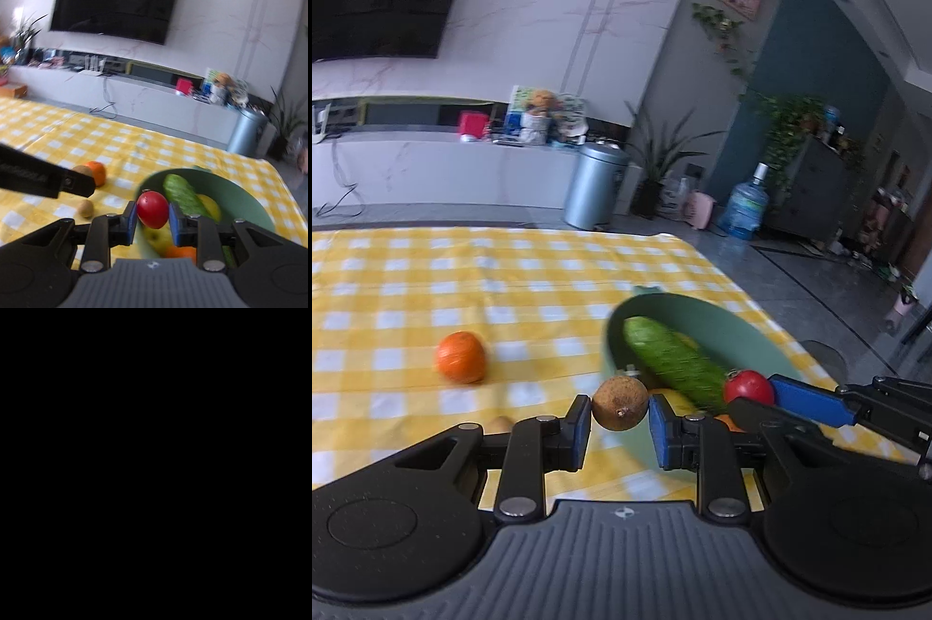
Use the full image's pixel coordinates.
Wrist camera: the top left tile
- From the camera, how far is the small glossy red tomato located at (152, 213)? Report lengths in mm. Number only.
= 132
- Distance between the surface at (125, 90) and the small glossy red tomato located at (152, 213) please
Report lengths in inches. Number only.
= 66.4
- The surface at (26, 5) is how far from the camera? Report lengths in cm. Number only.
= 155.3
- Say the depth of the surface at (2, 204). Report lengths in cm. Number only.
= 25.2
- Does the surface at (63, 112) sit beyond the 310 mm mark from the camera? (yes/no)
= yes
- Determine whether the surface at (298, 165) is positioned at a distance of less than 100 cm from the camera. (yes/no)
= no
